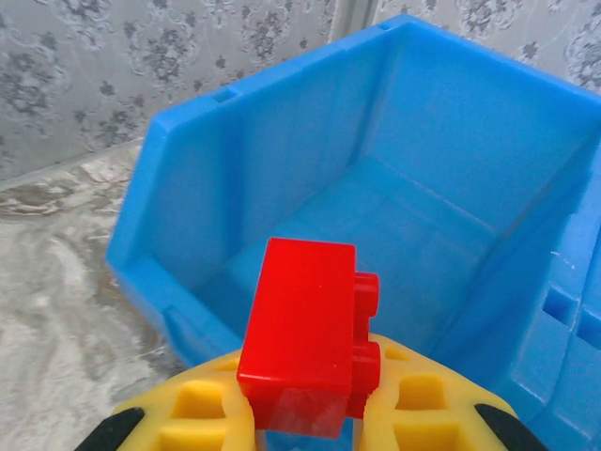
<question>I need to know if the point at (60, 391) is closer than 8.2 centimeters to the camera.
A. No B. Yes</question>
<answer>A.</answer>
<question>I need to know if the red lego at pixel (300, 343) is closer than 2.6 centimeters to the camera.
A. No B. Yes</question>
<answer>A.</answer>
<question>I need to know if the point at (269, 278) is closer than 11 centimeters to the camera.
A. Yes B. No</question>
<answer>A.</answer>
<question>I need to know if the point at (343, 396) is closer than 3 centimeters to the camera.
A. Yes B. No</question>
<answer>B.</answer>
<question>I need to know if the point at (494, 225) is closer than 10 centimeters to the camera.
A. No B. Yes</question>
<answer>A.</answer>
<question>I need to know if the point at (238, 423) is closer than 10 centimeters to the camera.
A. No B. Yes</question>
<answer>B.</answer>
